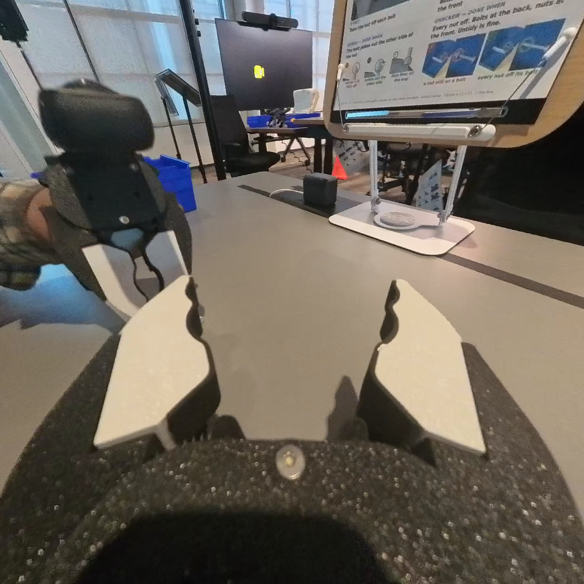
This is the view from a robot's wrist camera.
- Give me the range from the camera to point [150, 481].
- That's 5 centimetres.
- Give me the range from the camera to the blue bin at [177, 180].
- That's 53 centimetres.
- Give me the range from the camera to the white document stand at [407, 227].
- That's 44 centimetres.
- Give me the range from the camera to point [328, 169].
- That's 253 centimetres.
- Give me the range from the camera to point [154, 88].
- That's 415 centimetres.
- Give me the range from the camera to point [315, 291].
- That's 32 centimetres.
